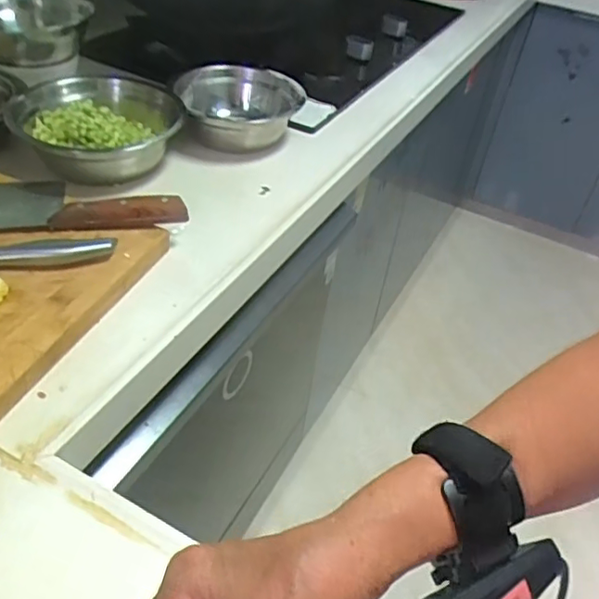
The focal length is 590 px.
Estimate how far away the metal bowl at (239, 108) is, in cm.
81.6
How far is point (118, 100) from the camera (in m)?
0.68
